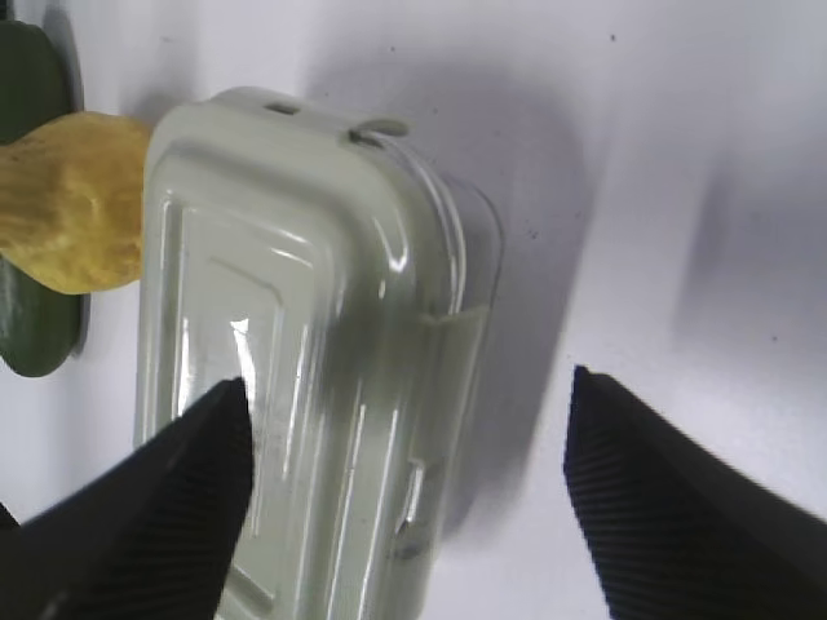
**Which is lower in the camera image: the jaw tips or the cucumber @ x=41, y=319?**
The jaw tips are lower in the camera image.

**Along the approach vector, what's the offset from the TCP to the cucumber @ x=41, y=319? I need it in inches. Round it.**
Close to 8 in.

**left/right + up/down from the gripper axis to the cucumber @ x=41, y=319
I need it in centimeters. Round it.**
It's 18 cm to the left and 8 cm down.

